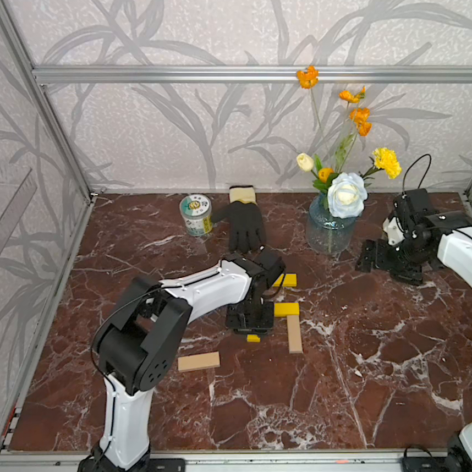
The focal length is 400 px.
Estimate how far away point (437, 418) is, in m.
0.831
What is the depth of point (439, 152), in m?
1.178
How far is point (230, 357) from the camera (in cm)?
90.7
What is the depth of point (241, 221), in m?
1.153
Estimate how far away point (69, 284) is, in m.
1.034
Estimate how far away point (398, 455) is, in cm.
79.0
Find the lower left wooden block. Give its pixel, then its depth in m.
(208, 360), 0.895 m
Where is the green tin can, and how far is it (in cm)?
(196, 209), 108.4 cm
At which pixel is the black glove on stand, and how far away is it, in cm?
(244, 220), 115.8 cm
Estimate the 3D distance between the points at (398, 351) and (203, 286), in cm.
54.3
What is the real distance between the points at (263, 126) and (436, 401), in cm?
77.9
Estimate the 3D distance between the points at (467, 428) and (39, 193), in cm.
106.4
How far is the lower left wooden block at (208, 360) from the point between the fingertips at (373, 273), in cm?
41.3
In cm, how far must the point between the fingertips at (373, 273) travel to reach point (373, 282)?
14.8
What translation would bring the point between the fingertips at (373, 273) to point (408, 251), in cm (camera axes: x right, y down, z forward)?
2.2, -5.7, -15.6
